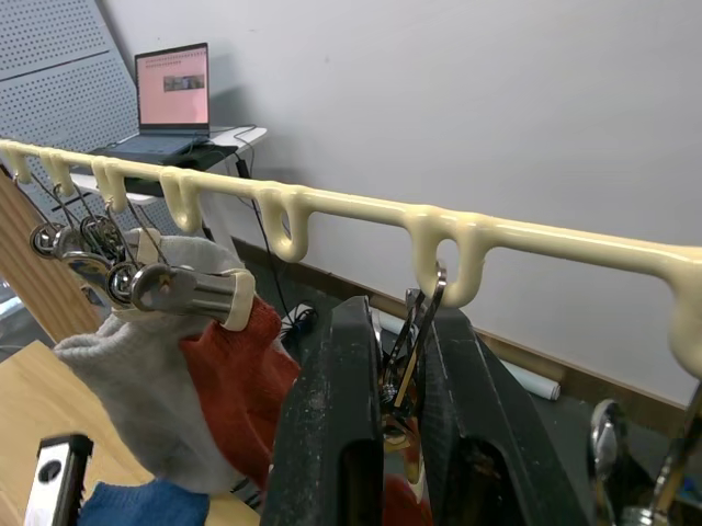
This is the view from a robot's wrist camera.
Q: Tell me the distance from the viewpoint to the surface at [44, 327]. No need to be exact.
A: 392mm
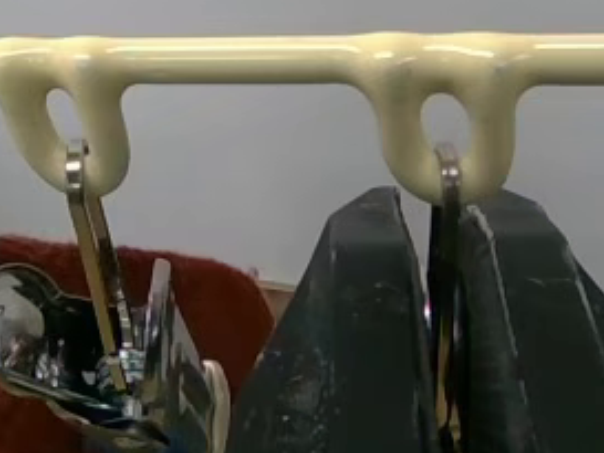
Q: Tell me the distance from the viewpoint to the surface at [359, 259]. No need to be exact.
A: 80mm
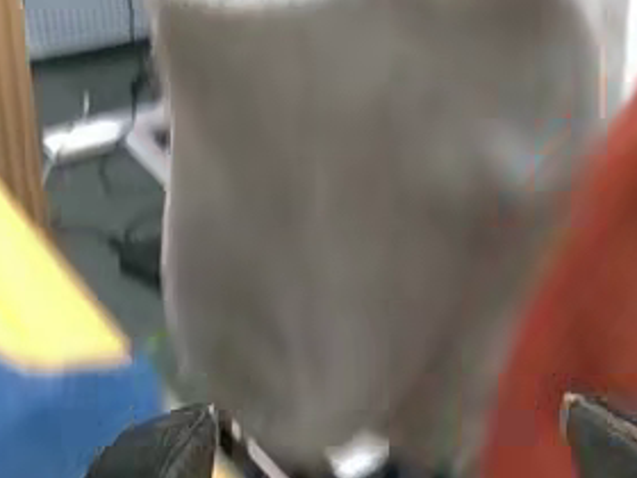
Q: Tell me the distance from the viewpoint to the surface at [567, 406]. No need to be exact.
A: 105mm
